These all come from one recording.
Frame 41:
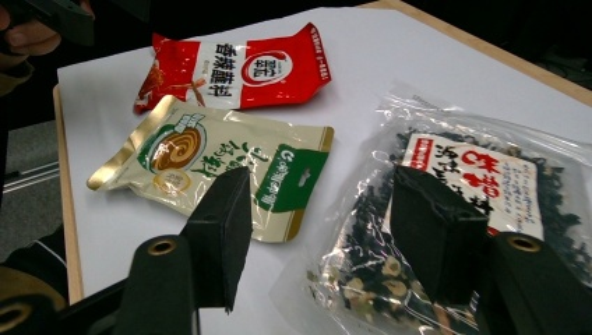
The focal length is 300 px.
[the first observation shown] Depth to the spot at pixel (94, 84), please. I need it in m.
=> Around 0.360 m
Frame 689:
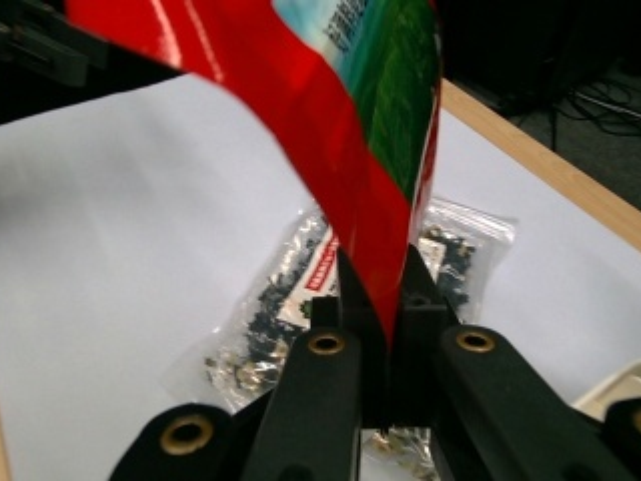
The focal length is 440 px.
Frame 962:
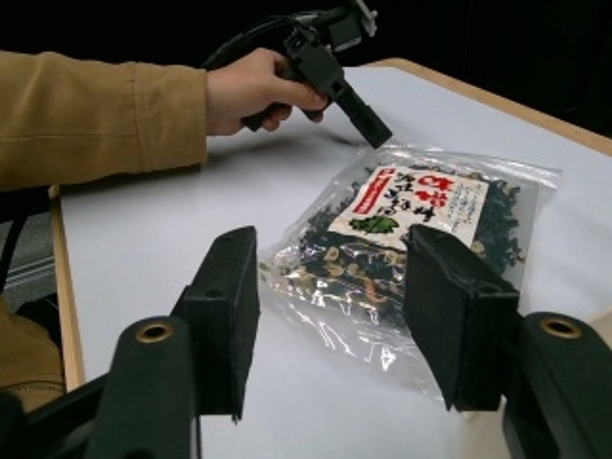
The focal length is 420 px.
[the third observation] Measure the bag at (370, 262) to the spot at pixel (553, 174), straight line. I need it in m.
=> Around 0.225 m
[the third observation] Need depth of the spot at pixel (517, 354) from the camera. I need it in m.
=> Around 0.069 m
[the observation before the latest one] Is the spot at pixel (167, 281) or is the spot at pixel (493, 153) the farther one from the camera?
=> The spot at pixel (493, 153)
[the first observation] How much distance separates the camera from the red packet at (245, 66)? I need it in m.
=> Around 0.378 m
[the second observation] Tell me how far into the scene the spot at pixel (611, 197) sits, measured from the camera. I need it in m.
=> Around 0.454 m
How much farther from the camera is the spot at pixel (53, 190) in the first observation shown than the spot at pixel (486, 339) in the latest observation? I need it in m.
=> 1.006 m
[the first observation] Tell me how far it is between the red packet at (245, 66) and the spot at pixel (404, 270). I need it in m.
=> Around 0.299 m
